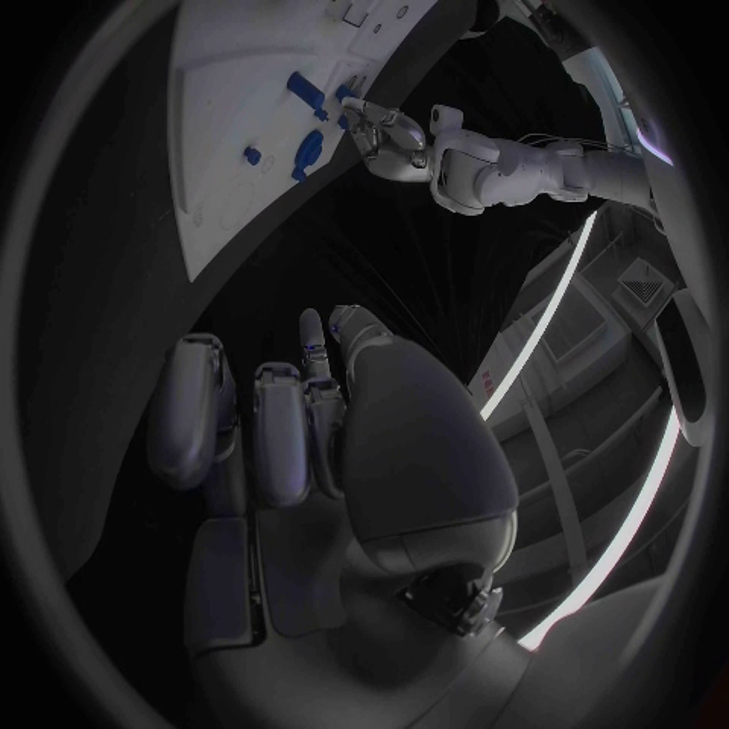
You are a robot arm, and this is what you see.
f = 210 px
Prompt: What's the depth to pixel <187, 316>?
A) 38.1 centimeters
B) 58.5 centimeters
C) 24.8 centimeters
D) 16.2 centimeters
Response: C

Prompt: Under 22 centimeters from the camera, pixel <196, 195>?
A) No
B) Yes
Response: B

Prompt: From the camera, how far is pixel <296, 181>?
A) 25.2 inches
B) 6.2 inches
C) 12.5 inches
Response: C

